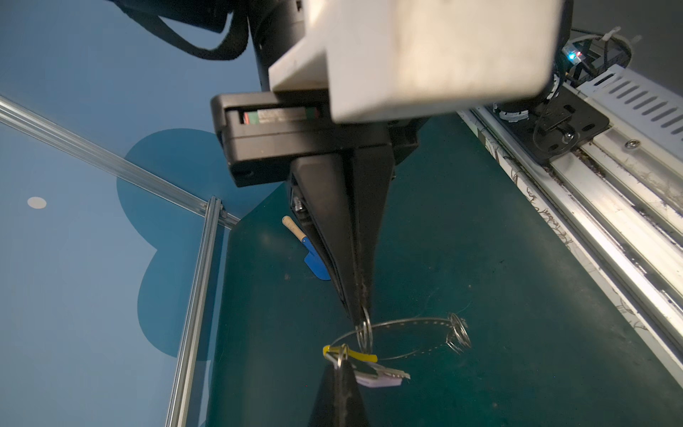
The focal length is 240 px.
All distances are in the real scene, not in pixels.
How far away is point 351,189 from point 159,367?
63.7 cm

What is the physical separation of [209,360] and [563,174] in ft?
2.436

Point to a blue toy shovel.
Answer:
(314, 259)

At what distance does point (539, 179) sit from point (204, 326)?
726 mm

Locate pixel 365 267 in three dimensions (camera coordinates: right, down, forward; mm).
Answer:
(14, 14, 111)

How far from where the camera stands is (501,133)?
1.123 ft

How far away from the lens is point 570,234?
25.9 cm

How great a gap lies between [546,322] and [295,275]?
1.327ft

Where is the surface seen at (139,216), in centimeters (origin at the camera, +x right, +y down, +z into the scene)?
(-50.5, -4.7, 61.8)

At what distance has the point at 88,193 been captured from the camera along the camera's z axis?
55.3 centimetres

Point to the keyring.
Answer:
(410, 322)

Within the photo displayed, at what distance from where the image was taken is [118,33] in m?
0.448

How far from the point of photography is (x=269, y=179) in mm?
116

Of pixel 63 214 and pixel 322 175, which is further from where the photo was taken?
pixel 63 214

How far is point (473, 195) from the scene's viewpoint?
1.110 feet

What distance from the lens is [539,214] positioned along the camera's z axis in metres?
0.282

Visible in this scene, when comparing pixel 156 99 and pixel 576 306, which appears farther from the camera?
pixel 156 99

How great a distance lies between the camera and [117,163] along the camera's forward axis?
0.609m

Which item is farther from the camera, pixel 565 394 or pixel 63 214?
pixel 63 214
